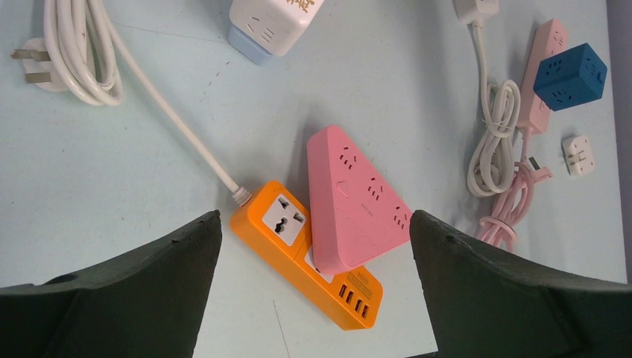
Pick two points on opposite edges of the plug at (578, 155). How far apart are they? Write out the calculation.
Physical span ≈ 6.4 cm
Edge pixels: (573, 138), (584, 174)
Span in pixels = √((584 - 573)² + (174 - 138)²) = 38 px
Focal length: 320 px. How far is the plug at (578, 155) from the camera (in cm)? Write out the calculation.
Depth = focal length × physical span / span in pixels = 320 × 6.4 / 38 = 53.9 cm
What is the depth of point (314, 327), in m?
0.311
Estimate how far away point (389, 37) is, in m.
0.388
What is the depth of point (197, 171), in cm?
27.6
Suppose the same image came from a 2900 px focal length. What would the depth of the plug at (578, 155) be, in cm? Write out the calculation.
Depth = focal length × physical span / span in pixels = 2900 × 6.4 / 38 = 488.4 cm
